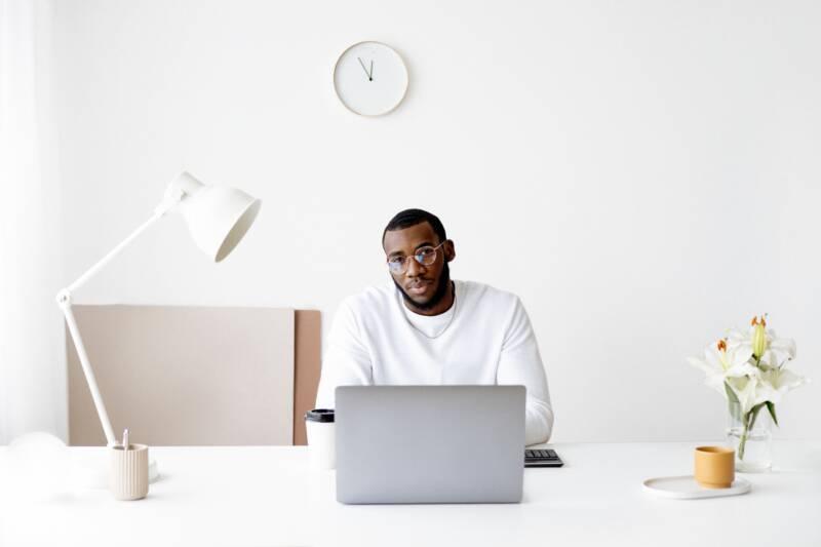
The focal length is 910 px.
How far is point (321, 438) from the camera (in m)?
1.887
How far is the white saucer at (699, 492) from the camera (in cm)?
172.0
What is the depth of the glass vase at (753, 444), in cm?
189.2
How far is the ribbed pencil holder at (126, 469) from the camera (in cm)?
164.0
